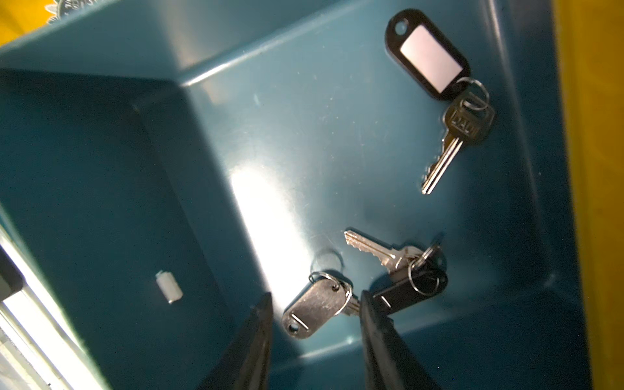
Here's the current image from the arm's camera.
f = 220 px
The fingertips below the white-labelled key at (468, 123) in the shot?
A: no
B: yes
B
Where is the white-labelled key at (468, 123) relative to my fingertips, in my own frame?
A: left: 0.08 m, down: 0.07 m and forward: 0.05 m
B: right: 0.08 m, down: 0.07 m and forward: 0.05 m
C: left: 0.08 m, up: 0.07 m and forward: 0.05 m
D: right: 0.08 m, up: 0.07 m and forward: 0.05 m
D
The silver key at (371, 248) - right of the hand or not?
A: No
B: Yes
B
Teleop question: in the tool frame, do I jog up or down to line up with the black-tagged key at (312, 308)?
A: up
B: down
B
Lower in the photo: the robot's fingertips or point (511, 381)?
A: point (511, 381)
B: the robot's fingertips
A
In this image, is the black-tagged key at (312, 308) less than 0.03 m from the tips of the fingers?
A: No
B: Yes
A
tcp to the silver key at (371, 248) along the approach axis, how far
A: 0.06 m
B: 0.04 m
B
